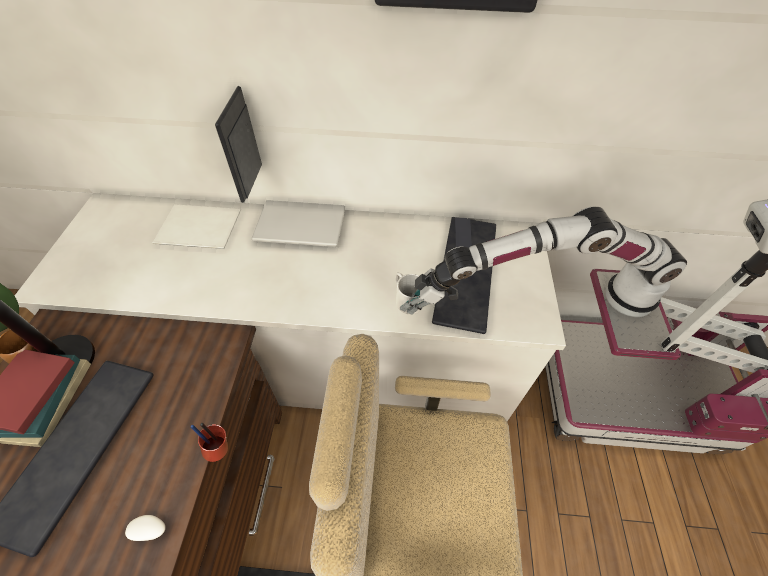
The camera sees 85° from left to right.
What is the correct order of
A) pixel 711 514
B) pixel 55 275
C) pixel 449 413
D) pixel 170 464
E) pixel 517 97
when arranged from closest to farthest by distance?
pixel 170 464
pixel 517 97
pixel 449 413
pixel 55 275
pixel 711 514

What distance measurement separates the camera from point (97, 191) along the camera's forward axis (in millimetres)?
1767

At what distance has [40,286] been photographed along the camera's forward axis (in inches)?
58.12

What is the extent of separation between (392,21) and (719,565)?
2294mm

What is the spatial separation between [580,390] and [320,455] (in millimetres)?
1448

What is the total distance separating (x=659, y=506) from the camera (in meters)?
1.78

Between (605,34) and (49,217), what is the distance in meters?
2.29

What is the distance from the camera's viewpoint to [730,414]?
1.62 metres

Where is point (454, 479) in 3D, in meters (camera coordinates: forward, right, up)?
(1.285, 0.215, -0.584)

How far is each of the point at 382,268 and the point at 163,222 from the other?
902mm

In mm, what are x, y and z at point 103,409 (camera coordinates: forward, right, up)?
(1219, -812, -352)

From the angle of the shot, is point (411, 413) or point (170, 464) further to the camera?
point (411, 413)

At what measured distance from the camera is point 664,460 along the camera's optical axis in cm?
189.6

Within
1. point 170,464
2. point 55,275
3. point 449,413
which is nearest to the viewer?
point 170,464

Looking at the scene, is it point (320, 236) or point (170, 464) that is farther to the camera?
point (320, 236)

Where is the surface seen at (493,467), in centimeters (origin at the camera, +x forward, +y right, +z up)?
(130.8, 34.0, -55.7)

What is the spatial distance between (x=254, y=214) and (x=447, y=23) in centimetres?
99.0

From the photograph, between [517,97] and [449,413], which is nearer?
[517,97]

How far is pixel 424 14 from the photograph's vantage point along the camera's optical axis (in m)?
1.14

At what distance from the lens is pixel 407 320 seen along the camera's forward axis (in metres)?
1.41

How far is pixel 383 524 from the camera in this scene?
1210 millimetres

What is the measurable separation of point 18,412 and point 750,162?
7.718 feet

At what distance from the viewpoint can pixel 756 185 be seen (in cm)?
147.5
